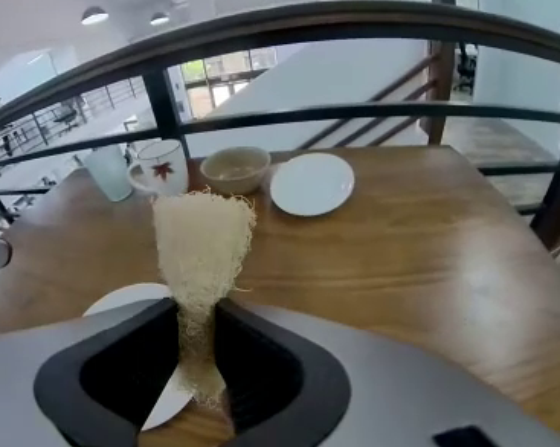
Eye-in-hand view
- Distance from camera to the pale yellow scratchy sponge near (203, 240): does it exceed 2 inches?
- yes
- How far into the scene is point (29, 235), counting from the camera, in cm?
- approx. 28.7 centimeters
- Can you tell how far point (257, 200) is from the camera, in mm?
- approx. 364 millimeters
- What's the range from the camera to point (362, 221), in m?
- approx. 0.325 meters
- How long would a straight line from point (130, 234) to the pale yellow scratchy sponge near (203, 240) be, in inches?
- approx. 11.3 inches
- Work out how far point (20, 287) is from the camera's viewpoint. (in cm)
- approx. 20.8 centimeters
